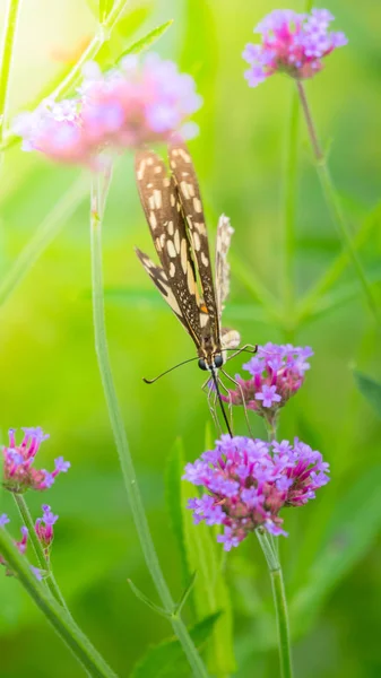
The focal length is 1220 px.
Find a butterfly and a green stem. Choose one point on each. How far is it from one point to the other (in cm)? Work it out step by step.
Butterfly: at (185, 253), depth ≈ 29.7 cm
Green stem: at (121, 431), depth ≈ 25.7 cm
Offset in the image plane ≈ 4.2 cm
Depth offset = 29.7 - 25.7 = 4.0 cm
Straight-line distance = sqrt(offset in the image plane^2 + depth offset^2) = sqrt(4.2^2 + 4.0^2) = 5.8 cm
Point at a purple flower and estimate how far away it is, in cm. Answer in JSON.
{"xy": [113, 111], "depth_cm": 25.6}
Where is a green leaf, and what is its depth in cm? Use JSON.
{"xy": [208, 583], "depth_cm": 29.4}
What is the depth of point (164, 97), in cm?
25.6
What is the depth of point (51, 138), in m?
0.262
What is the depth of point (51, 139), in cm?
26.2
